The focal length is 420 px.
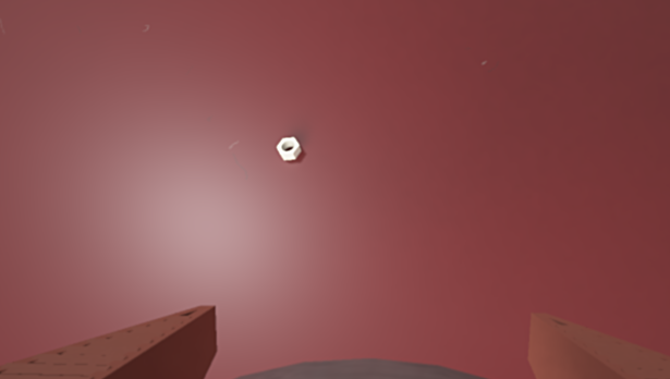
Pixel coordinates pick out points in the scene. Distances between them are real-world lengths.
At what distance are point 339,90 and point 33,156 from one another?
0.564 ft

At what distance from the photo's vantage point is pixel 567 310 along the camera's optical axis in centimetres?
15.2

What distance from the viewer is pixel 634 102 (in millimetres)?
191

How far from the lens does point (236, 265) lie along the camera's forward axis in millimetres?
187

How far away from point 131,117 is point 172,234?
0.284 ft

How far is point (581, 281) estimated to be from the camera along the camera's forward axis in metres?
0.156

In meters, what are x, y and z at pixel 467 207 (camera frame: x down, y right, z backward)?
(0.008, 0.059, -0.180)

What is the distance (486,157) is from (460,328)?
7.9 centimetres

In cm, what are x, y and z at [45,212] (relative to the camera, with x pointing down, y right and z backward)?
(1.1, -14.3, -22.0)

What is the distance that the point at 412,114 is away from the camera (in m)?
0.211

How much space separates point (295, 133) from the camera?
0.716 feet

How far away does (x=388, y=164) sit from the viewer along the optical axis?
198 millimetres

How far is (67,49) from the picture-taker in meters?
0.289

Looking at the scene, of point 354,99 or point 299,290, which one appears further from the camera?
point 354,99

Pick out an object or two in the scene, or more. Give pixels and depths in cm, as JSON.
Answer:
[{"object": "nut", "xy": [288, 144], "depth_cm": 21.3}]

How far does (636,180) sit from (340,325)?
0.141 m
